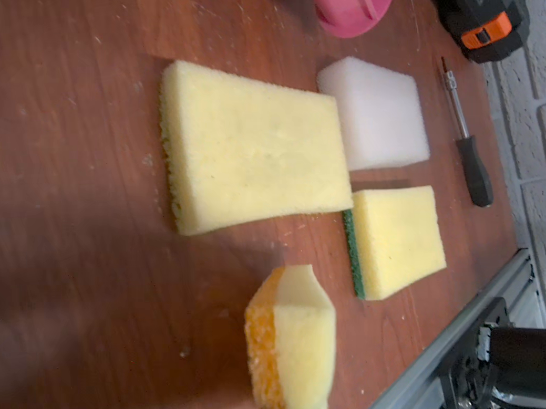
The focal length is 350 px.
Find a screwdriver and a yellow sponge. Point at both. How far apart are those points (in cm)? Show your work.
Screwdriver: at (476, 178), depth ≈ 43.6 cm
Yellow sponge: at (252, 136), depth ≈ 17.8 cm
Gap in the image plane ≈ 25.0 cm
Depth gap = 43.6 - 17.8 = 25.8 cm
Total distance = √(gap in the image plane² + depth gap²) = √(25.0² + 25.8²) = 35.9 cm
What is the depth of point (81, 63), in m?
0.142
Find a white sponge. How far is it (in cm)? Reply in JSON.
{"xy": [375, 93], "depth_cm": 25.8}
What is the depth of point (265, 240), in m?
0.196
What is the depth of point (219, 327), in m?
0.168
